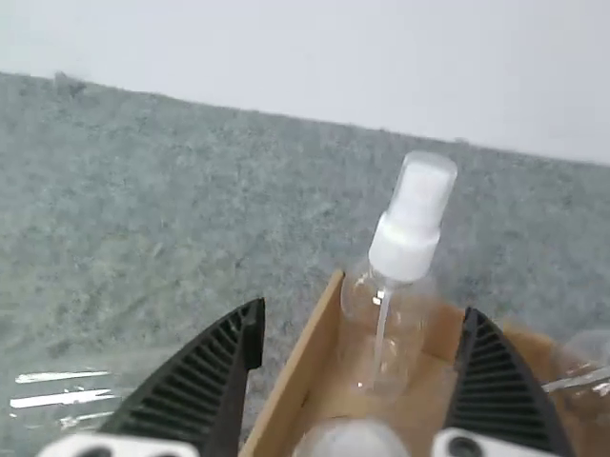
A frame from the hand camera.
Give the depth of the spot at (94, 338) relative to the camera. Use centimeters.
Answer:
26.3
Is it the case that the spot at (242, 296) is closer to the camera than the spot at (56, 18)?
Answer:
Yes.
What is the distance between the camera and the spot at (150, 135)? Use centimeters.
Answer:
39.7
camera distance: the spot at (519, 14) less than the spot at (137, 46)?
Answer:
Yes.
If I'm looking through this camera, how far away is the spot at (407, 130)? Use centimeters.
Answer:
39.4
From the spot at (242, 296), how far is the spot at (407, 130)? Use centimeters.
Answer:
21.8
